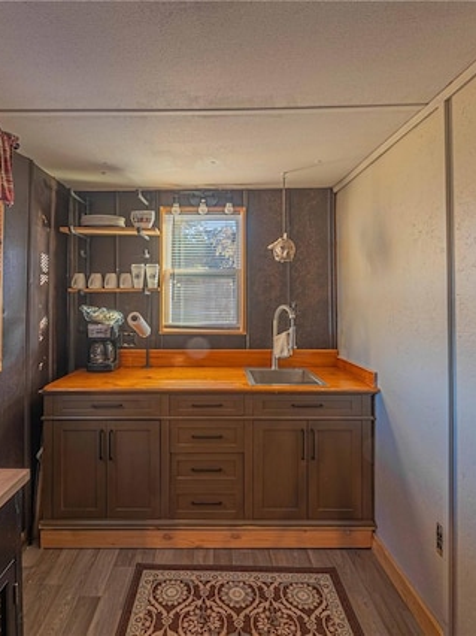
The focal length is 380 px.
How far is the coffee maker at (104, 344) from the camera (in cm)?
284.2
